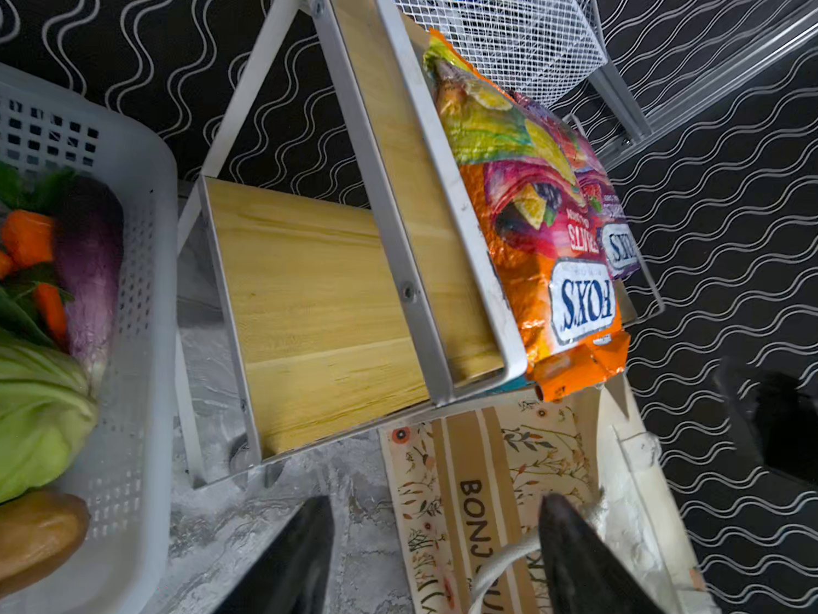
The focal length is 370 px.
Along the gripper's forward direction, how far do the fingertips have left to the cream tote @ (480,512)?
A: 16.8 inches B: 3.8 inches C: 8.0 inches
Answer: C
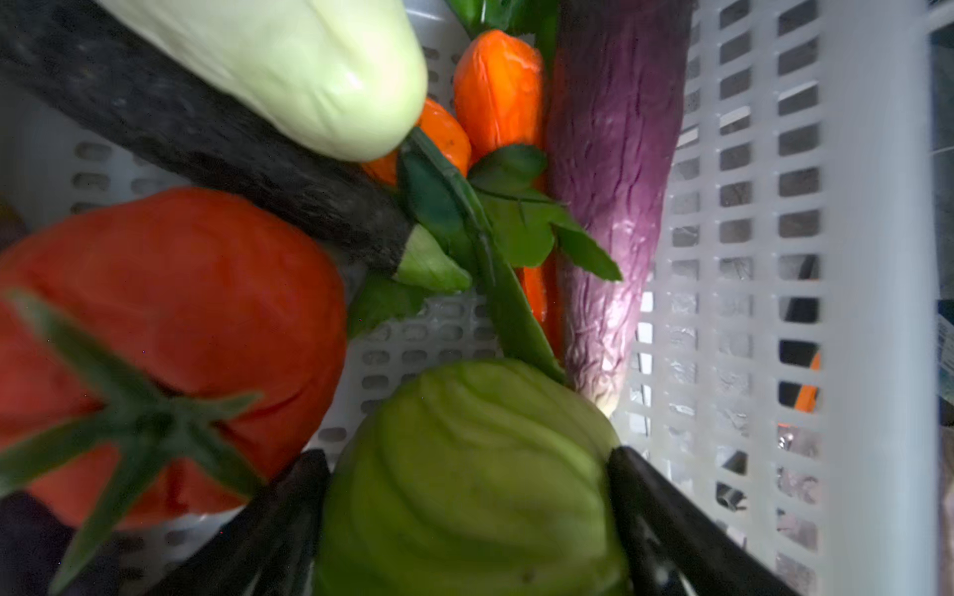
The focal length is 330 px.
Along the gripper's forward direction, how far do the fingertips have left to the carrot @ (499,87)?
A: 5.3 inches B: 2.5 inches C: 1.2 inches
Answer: B
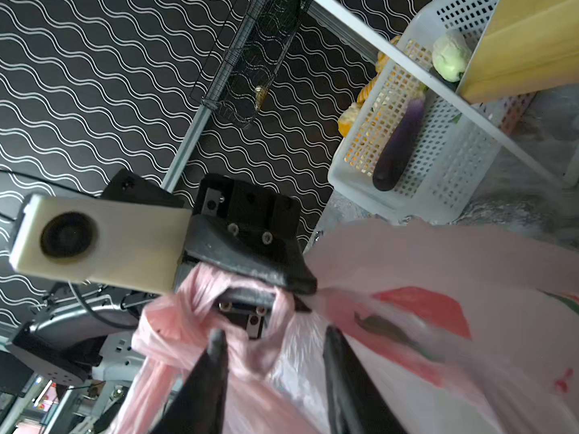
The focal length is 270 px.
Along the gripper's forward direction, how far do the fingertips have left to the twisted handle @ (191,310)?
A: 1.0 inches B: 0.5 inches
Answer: A
